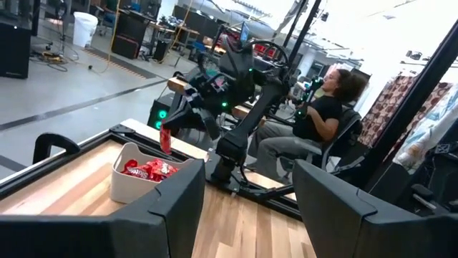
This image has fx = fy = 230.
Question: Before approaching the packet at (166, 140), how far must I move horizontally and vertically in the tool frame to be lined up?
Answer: 15.1 cm left, then 13.6 cm down

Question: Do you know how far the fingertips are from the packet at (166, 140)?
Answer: 42.3 cm

